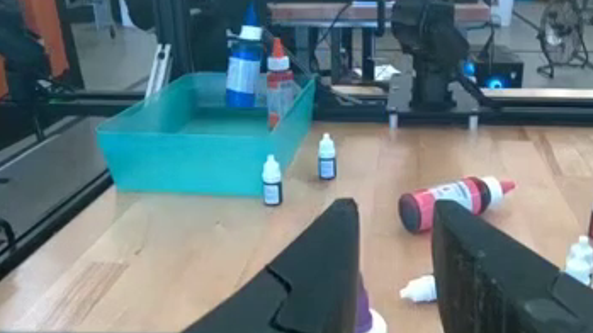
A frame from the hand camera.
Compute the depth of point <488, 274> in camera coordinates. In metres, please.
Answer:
I'd say 0.075 metres.
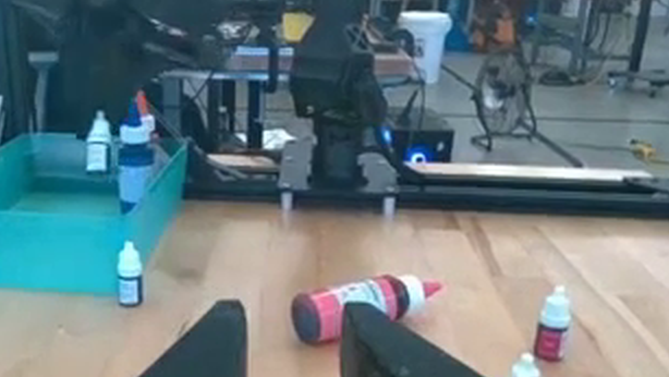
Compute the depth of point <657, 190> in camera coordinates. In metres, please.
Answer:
I'd say 0.814 metres.
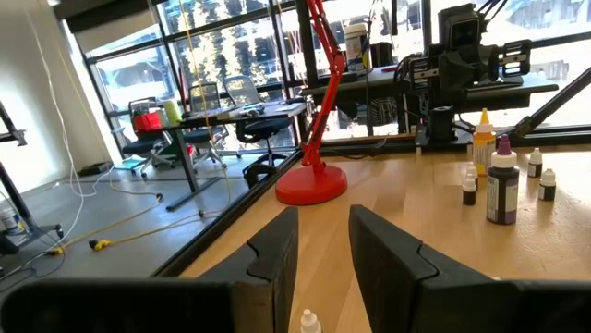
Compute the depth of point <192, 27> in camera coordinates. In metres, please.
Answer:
I'd say 3.285 metres.
